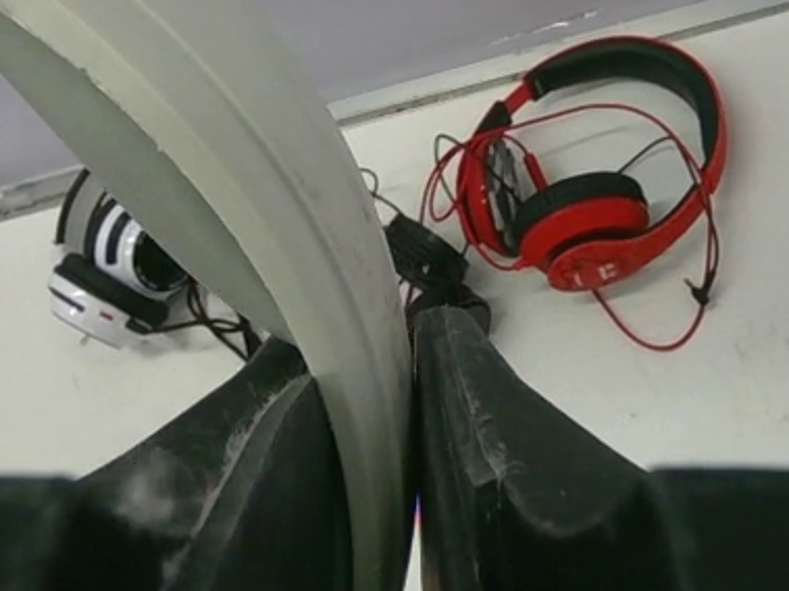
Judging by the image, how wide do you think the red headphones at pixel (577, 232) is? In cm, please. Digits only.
19.1

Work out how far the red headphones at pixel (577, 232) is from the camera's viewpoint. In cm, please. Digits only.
57.1

